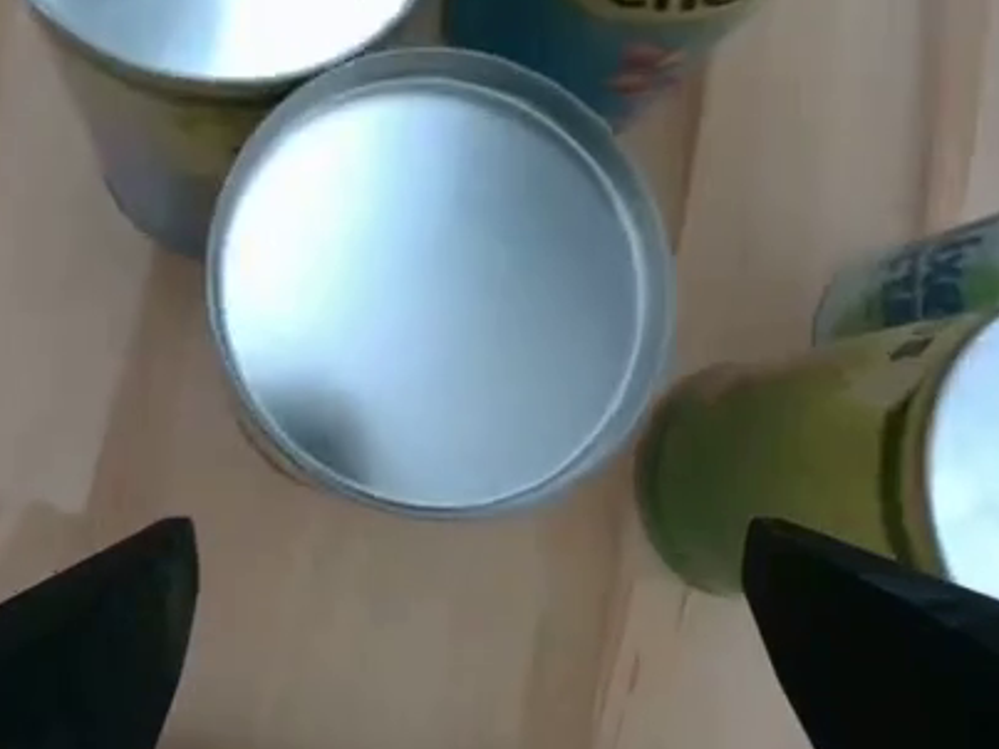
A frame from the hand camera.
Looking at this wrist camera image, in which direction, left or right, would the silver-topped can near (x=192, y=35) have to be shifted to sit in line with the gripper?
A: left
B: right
B
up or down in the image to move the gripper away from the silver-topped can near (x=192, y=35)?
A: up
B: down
B
